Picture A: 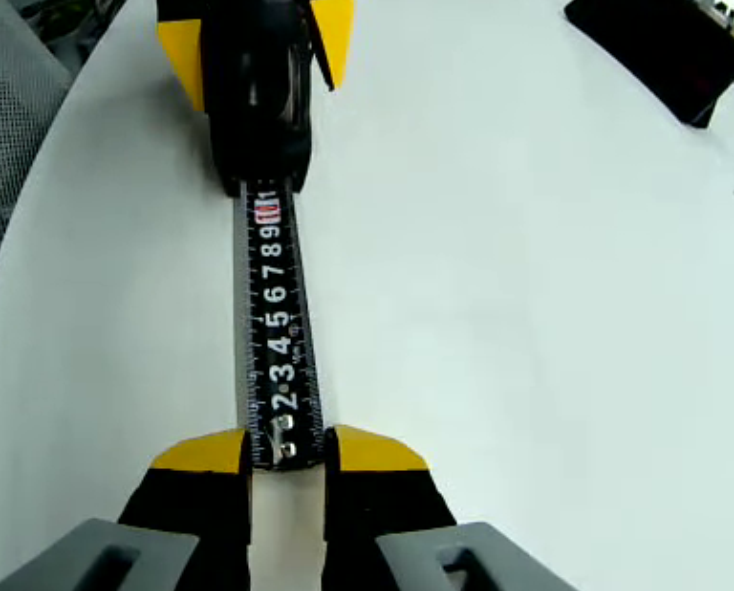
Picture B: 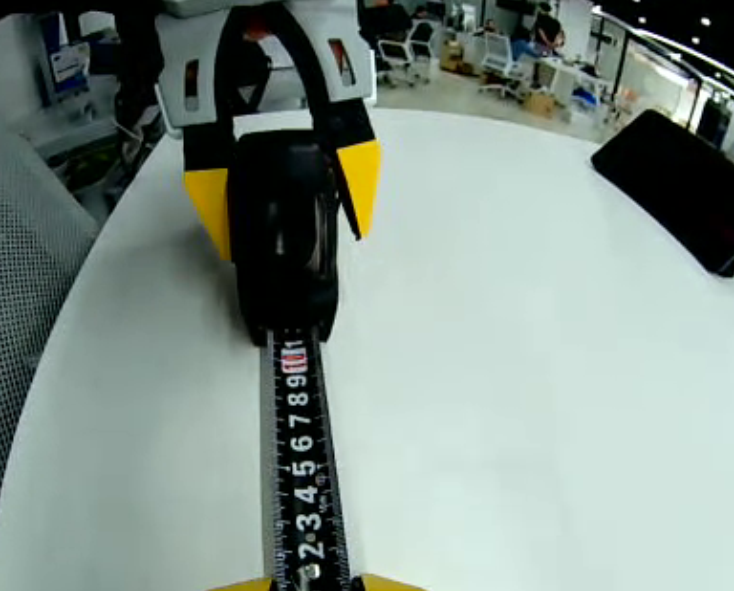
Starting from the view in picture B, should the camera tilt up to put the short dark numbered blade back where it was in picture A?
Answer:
No
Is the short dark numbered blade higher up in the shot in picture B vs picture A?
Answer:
No
